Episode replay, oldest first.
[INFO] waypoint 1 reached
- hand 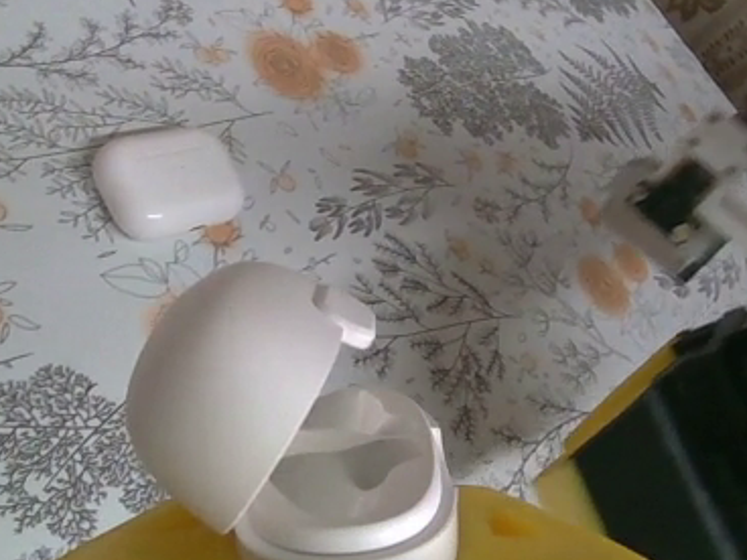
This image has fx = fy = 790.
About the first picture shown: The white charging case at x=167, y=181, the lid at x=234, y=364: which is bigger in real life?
the white charging case

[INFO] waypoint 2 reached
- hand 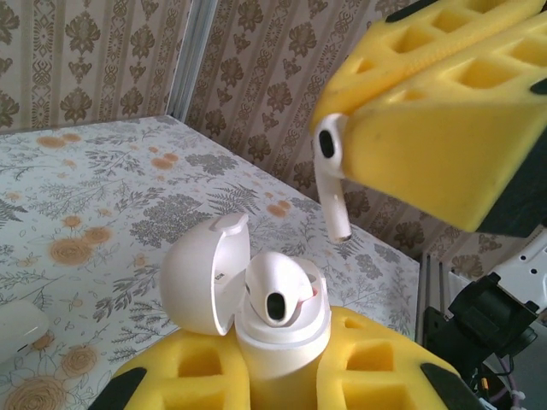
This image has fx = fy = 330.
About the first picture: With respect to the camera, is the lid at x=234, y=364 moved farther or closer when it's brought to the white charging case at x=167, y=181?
farther

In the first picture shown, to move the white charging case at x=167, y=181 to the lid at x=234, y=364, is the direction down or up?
down

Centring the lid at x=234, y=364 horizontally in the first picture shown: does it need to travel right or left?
right

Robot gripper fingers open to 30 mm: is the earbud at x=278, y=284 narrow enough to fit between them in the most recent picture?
yes

